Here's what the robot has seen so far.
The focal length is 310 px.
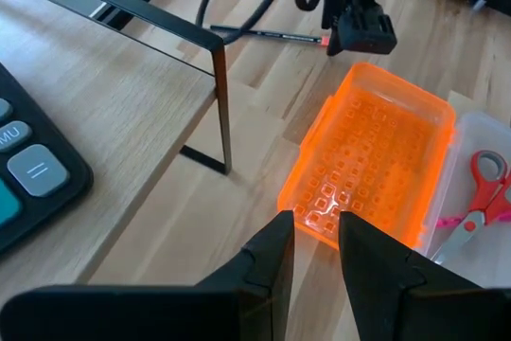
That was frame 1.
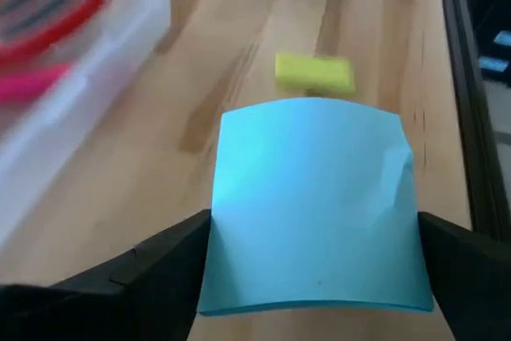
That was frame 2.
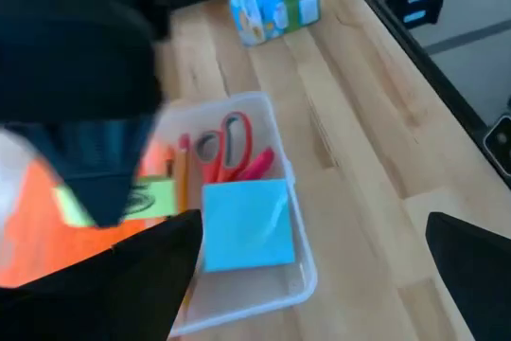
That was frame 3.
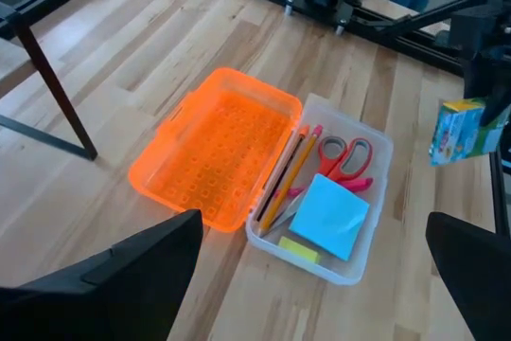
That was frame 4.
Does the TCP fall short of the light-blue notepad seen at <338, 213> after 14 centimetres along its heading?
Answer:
yes
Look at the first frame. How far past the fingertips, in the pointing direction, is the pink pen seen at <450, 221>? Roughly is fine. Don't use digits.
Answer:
nineteen centimetres
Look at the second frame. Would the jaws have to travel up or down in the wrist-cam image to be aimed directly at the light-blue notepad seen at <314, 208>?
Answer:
up
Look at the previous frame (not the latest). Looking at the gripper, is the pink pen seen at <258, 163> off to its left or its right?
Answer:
left
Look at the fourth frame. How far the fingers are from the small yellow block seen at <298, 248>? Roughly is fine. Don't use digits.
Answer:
twenty-four centimetres
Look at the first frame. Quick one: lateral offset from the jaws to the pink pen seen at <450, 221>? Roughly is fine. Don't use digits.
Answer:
right by sixteen centimetres
